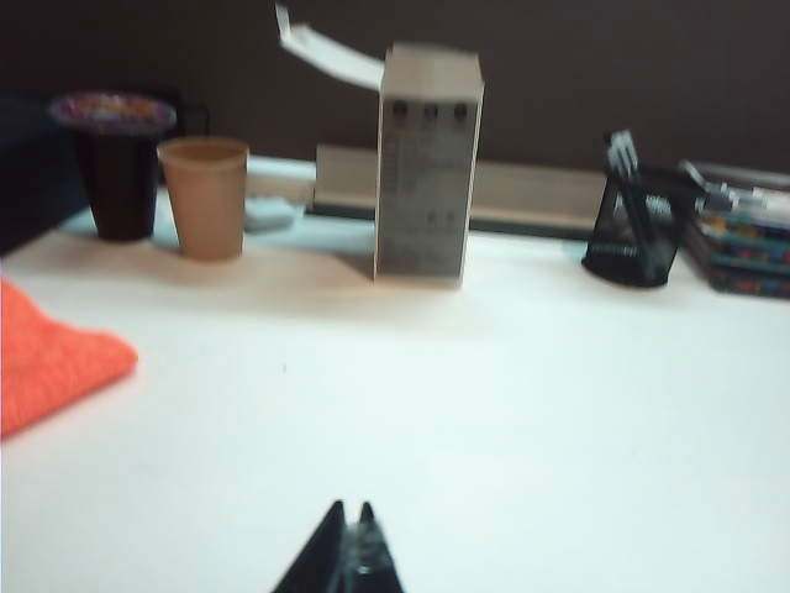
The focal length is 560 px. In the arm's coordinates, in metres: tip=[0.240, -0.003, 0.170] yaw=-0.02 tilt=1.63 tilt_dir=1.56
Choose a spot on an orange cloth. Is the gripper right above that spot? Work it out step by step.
Orange cloth: at (48, 365)
Going straight down, the gripper lands: below the image
Offset right in the image ≈ -0.192 m
Offset up in the image ≈ 0.205 m
Image right, in the arm's axes = (cos(yaw), sin(yaw)) = (cos(-0.02), sin(-0.02)) = (1.000, -0.020)
Image up, in the arm's axes = (-sin(yaw), cos(yaw)) = (0.020, 1.000)
Move = offset right × image right + offset up × image up = -0.192 × (1.000, -0.020) + 0.205 × (0.020, 1.000) = (-0.188, 0.209) m
New position = tip + move = (0.240, -0.003) + (-0.188, 0.209) = (0.052, 0.206) m
Distance to move = √((-0.188)² + 0.209²) = 0.281 m
Lined up (within 0.02 m)? 0.281 ≥ 0.02, so no
